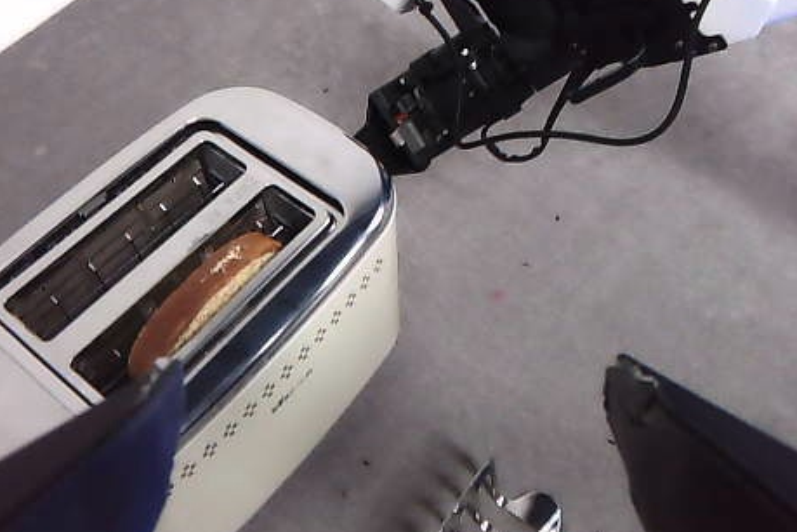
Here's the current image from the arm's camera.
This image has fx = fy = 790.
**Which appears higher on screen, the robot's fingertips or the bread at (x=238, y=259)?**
The bread at (x=238, y=259).

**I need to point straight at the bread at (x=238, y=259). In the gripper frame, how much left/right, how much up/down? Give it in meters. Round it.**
0.08 meters to the left; 0.09 meters down.

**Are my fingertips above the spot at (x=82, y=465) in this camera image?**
Yes.

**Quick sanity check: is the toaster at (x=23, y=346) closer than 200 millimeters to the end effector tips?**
No.

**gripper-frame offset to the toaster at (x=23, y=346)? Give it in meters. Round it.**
0.18 meters to the left; 0.12 meters down; 0.23 meters forward.

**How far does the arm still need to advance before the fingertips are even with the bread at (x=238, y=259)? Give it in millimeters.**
265 millimeters.

